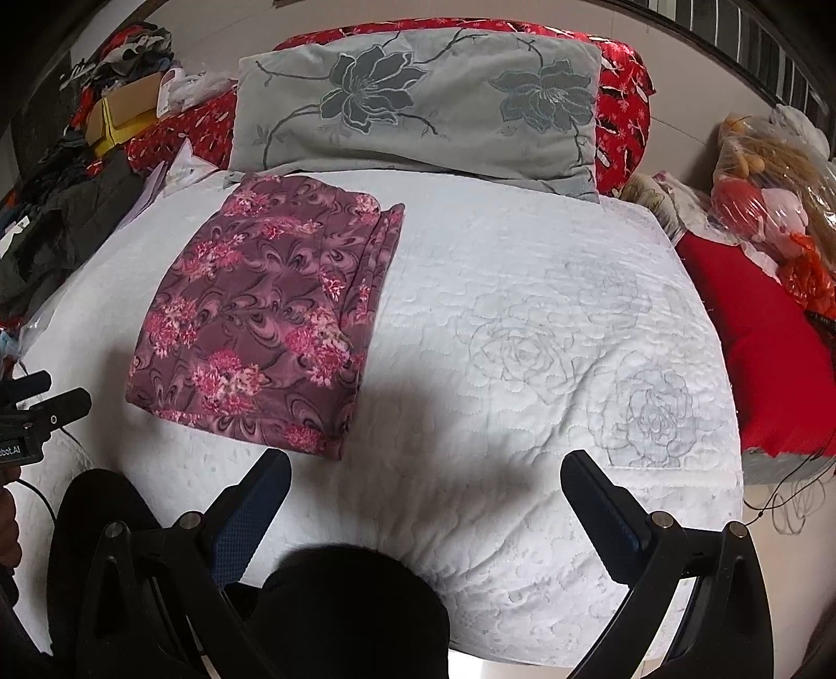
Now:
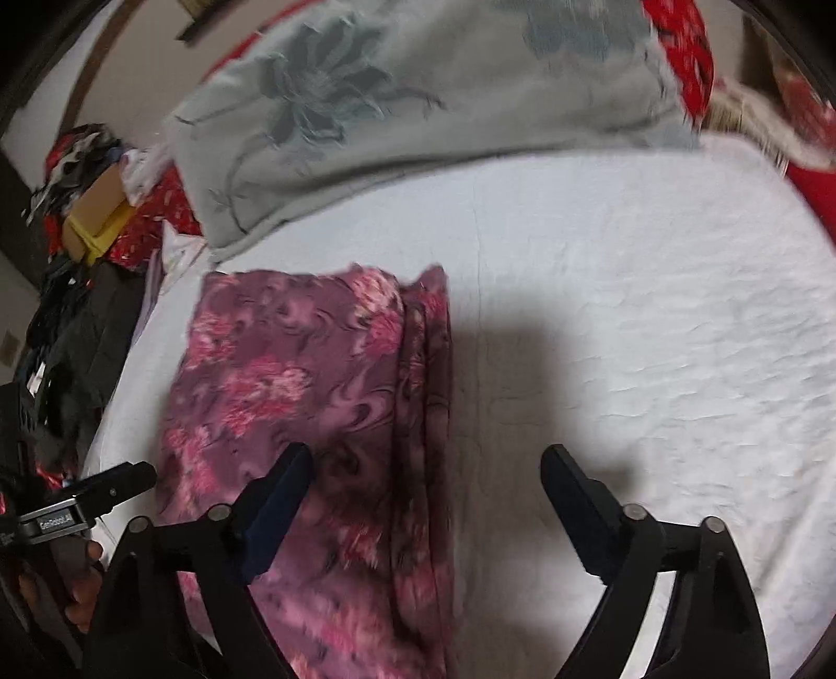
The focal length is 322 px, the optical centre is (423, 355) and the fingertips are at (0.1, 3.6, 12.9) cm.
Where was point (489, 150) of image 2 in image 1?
[451, 169]
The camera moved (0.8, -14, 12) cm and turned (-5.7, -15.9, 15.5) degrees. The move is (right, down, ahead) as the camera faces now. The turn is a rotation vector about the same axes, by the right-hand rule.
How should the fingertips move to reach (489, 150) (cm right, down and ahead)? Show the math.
Match in image 1: (451, 169)
Lens distortion: too large to triangulate
Estimated depth ~ 24.9 cm
Right of the camera ~ 6.1 cm
Down from the camera ~ -19.0 cm
Offset = (right, down, depth) - fingertips = (6.1, -19.0, 24.9) - (0.1, 3.6, 12.9) = (6.0, -22.6, 12.0) cm
Would closing now pinch that exact spot? no
